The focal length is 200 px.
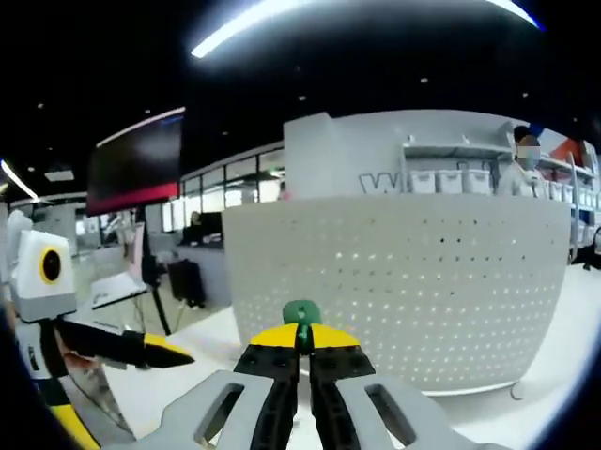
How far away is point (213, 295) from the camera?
2.307m

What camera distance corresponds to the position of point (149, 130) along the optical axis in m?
0.504

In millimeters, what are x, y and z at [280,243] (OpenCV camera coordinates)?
(-42, 20, 352)

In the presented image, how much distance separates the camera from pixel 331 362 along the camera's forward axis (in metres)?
0.066

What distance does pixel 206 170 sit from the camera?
15.071 feet

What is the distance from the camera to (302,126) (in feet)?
8.926

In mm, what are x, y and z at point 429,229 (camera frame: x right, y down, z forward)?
(170, -4, 231)

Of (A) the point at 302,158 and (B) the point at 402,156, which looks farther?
(A) the point at 302,158

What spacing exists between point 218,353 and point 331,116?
3.147 meters

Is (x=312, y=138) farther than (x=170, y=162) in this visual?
Yes

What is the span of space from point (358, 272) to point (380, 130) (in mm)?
2770

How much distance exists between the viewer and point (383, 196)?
0.847 feet

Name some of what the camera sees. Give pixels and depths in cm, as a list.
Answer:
- hook assembly (301, 314): 12.4 cm

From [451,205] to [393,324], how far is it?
19.7 centimetres

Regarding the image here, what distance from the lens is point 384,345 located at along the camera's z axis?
274 millimetres

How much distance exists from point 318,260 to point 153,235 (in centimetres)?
518.1

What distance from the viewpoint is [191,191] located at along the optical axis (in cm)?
488.6
